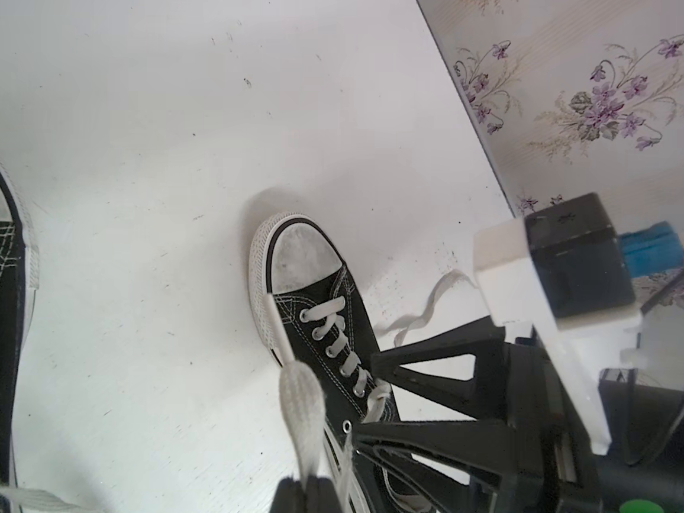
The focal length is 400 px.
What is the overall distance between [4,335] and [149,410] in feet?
0.306

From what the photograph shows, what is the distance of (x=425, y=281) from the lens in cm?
42.0

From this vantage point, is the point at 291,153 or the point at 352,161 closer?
the point at 291,153

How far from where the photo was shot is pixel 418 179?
1.472 ft

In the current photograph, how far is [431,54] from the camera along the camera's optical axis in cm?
51.7

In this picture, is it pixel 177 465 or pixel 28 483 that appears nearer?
pixel 28 483

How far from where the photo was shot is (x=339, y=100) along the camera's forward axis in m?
0.400

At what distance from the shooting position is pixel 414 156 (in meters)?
0.454

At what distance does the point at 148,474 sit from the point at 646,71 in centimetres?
63.3

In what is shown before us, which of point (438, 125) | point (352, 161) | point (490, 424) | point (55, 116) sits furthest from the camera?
point (438, 125)

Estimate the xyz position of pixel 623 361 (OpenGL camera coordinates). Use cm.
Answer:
(9.9, -3.5, -14.8)

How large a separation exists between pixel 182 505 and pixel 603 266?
257 mm

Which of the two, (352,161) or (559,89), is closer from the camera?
(352,161)

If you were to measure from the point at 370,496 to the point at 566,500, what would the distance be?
16.0 cm

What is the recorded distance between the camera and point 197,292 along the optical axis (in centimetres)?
27.2

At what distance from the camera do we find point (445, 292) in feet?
1.432

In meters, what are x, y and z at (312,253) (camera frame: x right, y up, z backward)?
(-0.023, 0.002, -0.293)

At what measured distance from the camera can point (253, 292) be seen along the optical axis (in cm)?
28.3

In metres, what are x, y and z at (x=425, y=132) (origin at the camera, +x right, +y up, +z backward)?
(0.093, 0.133, -0.474)

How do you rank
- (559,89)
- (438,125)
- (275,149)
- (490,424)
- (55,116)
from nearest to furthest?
(490,424) → (55,116) → (275,149) → (438,125) → (559,89)

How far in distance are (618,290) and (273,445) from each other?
236mm

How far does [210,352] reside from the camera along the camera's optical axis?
269mm

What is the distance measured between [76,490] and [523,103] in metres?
0.644
